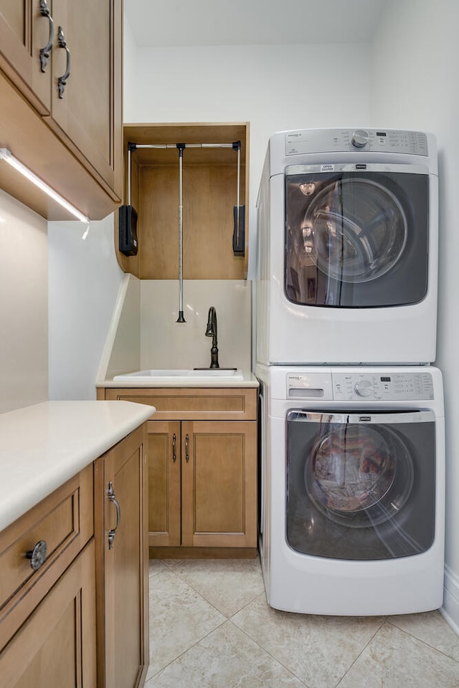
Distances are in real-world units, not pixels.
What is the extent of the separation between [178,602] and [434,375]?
53.0 inches

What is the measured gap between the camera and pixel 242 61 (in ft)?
8.18

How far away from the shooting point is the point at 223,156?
2379mm

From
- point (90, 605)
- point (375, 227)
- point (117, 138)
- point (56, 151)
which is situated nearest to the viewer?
point (90, 605)

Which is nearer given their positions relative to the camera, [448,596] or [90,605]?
[90,605]

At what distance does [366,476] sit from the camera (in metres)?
1.43

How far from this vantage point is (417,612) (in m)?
1.42

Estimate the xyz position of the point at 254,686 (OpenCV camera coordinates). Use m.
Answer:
(0.08, 1.04, 1.17)

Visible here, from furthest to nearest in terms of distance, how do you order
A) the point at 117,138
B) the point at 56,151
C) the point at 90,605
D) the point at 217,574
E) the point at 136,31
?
1. the point at 136,31
2. the point at 217,574
3. the point at 117,138
4. the point at 56,151
5. the point at 90,605

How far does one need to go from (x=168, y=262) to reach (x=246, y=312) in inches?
24.0

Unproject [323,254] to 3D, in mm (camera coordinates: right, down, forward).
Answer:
(358, -344, 1479)

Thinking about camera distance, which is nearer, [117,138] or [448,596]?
[117,138]

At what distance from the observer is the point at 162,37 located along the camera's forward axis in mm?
2408

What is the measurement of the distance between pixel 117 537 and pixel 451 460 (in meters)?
1.30

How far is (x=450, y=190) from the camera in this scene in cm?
153

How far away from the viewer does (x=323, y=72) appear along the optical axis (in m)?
2.50

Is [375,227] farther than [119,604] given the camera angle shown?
Yes

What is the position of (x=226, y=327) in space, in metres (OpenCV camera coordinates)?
(-0.02, -0.11, 2.50)

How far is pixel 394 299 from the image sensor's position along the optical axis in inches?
58.5

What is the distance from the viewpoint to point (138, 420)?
0.98 metres

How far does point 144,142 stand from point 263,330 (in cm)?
136

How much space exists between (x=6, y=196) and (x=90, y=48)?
0.45 meters

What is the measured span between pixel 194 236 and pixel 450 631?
7.60 feet
